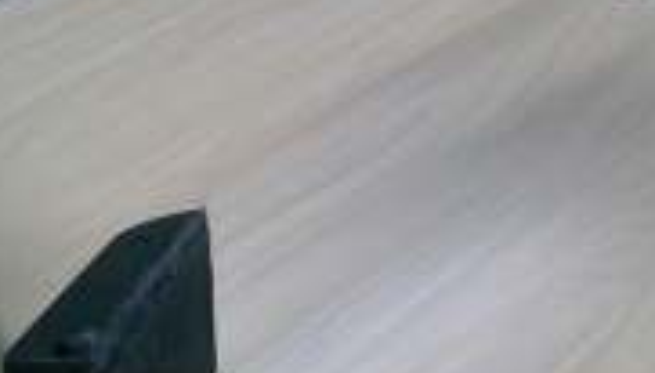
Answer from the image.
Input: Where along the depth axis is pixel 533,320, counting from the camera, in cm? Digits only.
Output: 32.9
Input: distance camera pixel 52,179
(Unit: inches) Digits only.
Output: 15.1
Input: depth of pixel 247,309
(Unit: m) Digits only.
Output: 0.333
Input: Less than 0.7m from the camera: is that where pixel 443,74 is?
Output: Yep
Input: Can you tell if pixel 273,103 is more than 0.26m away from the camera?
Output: Yep
